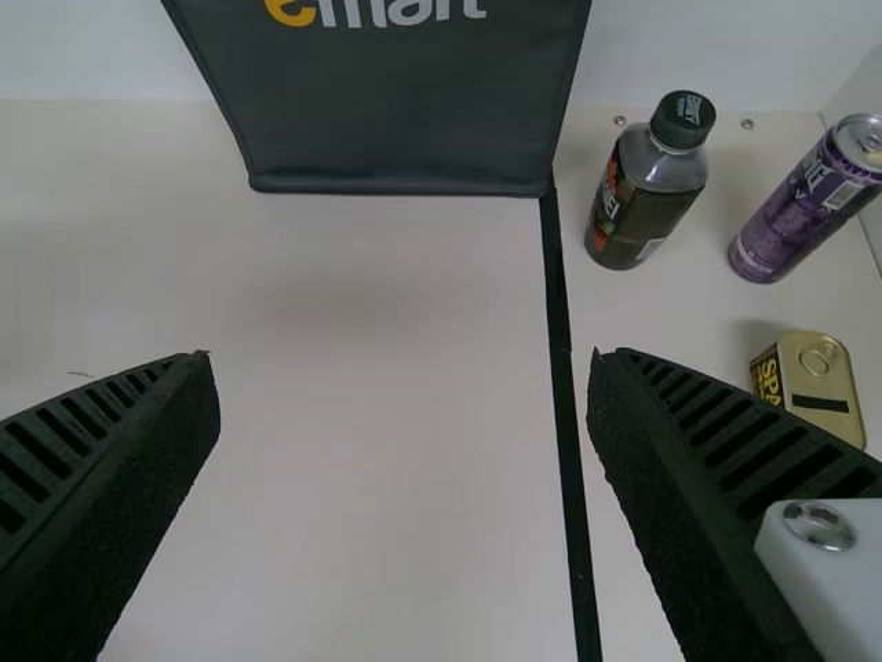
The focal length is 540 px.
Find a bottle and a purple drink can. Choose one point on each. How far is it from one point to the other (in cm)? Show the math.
Bottle: at (653, 179), depth ≈ 39.8 cm
Purple drink can: at (834, 182), depth ≈ 38.6 cm
Difference across the image ≈ 12.7 cm
Depth difference = 39.8 - 38.6 = 1.2 cm
Straight-line distance = √(difference across the image² + depth difference²) = √(12.7² + 1.2²) = 12.8 cm
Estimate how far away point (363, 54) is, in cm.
40.5
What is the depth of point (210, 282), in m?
0.50
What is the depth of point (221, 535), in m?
0.41
